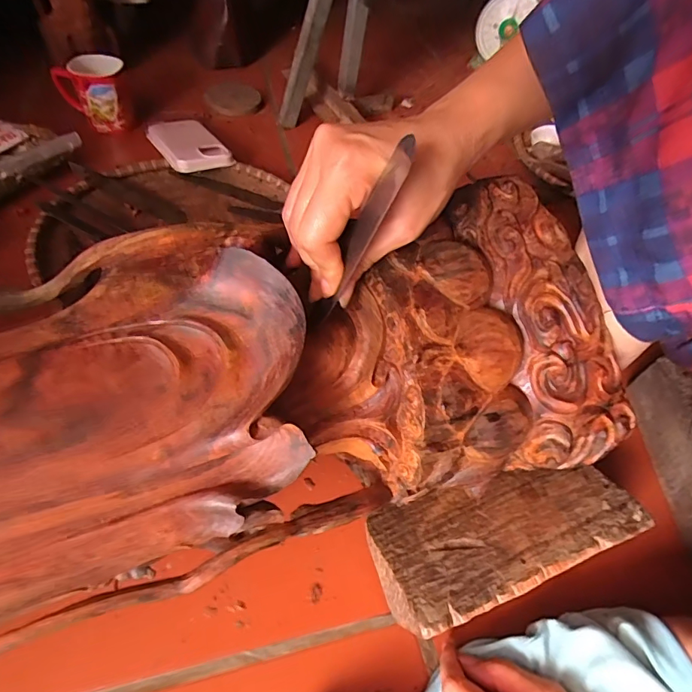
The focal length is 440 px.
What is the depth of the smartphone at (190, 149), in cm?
68.2
